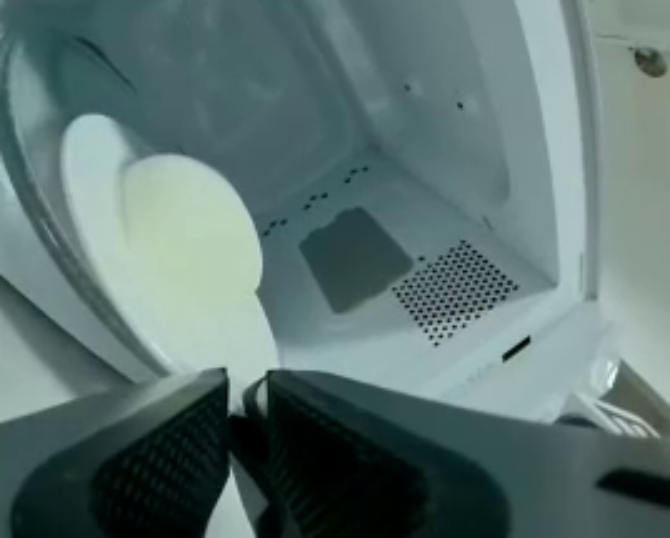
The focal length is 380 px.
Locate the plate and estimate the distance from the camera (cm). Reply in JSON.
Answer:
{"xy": [91, 201], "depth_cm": 11.3}

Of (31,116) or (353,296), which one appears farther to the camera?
(353,296)

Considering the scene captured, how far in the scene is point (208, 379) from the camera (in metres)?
0.105

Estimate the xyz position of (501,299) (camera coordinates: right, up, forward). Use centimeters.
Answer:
(10.3, -2.1, 23.8)

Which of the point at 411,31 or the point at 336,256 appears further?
the point at 336,256

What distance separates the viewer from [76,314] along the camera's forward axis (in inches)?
4.59

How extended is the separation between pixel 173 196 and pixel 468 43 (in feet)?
0.523

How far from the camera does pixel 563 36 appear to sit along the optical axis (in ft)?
0.407

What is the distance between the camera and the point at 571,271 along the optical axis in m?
0.218

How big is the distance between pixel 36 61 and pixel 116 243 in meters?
0.106

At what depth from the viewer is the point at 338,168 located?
0.398m

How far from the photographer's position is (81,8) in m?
0.208

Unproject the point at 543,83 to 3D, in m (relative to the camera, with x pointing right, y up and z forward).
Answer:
(0.085, 0.067, 0.133)

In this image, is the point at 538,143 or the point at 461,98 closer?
the point at 538,143

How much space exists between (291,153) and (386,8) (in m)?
0.188

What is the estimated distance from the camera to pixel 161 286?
14.1cm

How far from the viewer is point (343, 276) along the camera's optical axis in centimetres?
30.7

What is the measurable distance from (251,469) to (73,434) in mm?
69
